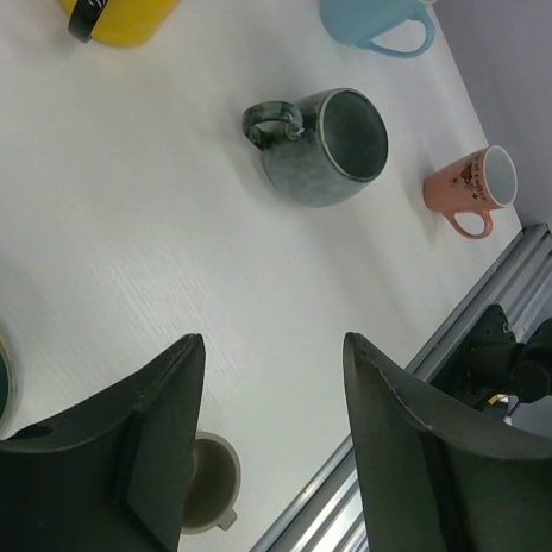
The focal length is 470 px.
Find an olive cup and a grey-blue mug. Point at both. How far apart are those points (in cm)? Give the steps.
Olive cup: pixel (209, 482), depth ≈ 34.5 cm
Grey-blue mug: pixel (328, 144), depth ≈ 38.3 cm
Offset across the image ≈ 27.9 cm
Depth offset = 38.3 - 34.5 = 3.8 cm
Straight-line distance = √(offset across the image² + depth offset²) = √(27.9² + 3.8²) = 28.2 cm
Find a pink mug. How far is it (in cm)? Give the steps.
Location: (475, 188)
Edge pixels: (447, 219), (503, 150)
Size in the image = √((503 - 447)² + (219 - 150)²) = 89 px
Physical size ≈ 9.6 cm
Distance = focal length × physical size / size in the image = 470 × 9.6 / 89 = 50.7 cm
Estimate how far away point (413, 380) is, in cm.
10.3
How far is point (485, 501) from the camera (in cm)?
5.2
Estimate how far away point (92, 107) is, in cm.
34.9
